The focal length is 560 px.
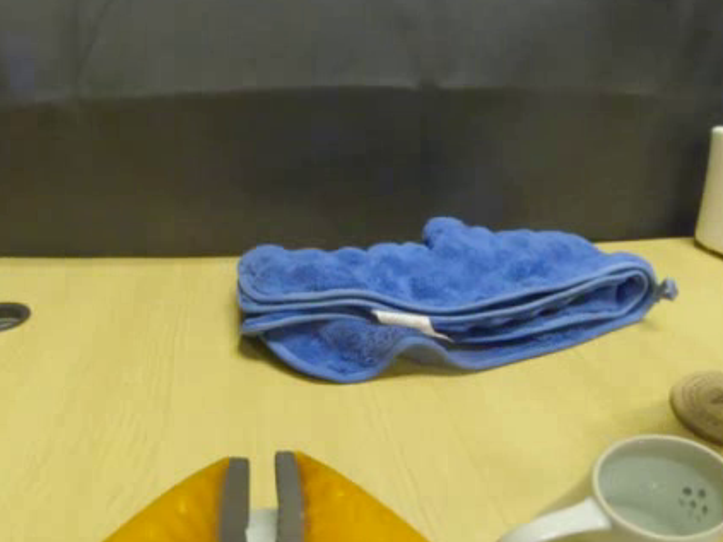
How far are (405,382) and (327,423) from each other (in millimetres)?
70

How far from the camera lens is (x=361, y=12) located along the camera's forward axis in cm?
45.4

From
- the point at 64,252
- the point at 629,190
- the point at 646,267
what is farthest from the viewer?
the point at 629,190

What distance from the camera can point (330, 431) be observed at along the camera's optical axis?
0.301 metres

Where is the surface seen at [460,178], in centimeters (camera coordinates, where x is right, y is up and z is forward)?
(10.3, 10.4, 54.4)

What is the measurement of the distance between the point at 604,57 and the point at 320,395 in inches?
19.47

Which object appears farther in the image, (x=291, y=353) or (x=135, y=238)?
(x=135, y=238)

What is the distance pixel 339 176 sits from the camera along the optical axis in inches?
20.31

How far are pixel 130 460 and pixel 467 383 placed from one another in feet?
0.712

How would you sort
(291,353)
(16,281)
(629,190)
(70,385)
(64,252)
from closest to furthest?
(70,385) < (291,353) < (16,281) < (64,252) < (629,190)

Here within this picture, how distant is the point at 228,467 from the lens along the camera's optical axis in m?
0.129

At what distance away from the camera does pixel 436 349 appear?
1.197 ft

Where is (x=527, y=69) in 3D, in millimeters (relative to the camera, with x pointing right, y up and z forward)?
(178, 227, 510)

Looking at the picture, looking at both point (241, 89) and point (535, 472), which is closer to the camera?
point (535, 472)

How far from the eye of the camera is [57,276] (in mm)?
479

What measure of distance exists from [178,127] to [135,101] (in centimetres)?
4.9

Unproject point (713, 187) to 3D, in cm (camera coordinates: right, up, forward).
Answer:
(44.9, 10.3, 57.7)

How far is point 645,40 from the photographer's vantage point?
524mm

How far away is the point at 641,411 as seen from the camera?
12.44 inches

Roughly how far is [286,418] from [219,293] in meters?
0.200

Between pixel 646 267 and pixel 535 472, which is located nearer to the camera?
pixel 535 472

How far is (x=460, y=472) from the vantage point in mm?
269

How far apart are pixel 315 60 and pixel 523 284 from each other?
28.7 cm
